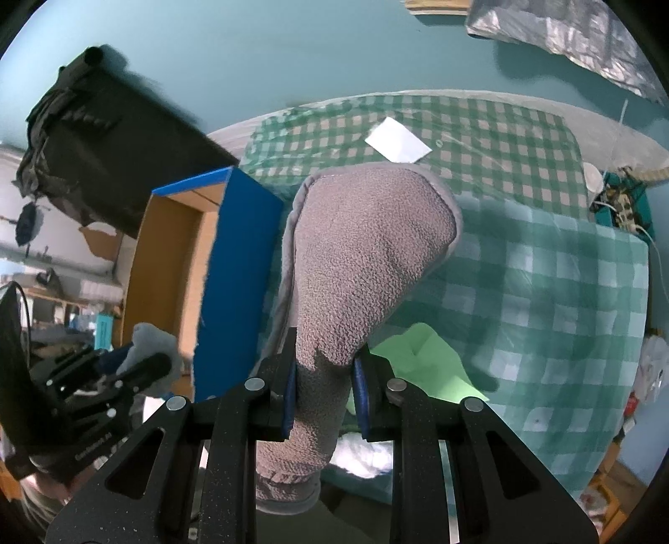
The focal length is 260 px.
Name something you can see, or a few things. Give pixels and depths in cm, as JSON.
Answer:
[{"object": "brownish fleece cloth", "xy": [359, 260], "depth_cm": 11.0}]

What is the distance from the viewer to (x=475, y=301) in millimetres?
238

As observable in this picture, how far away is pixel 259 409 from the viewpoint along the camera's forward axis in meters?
0.071

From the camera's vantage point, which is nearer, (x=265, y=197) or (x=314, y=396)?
(x=314, y=396)

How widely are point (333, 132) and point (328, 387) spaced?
0.854 metres

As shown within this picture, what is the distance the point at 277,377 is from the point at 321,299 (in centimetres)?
4.1

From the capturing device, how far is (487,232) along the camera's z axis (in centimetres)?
24.4

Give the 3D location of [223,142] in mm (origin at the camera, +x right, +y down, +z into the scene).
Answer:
(-500, -633, 1097)

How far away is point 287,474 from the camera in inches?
3.91

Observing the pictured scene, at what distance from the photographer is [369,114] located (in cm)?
70.7

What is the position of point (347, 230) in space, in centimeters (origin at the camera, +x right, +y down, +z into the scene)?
(1.1, -1.9, 12.0)

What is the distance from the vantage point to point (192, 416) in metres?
0.065

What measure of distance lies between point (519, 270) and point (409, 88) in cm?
68.8

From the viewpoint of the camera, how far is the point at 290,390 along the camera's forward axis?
8.3 cm

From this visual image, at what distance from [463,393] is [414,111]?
0.745 meters

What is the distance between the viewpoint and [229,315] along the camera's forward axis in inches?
11.15

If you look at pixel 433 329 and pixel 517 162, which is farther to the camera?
pixel 517 162
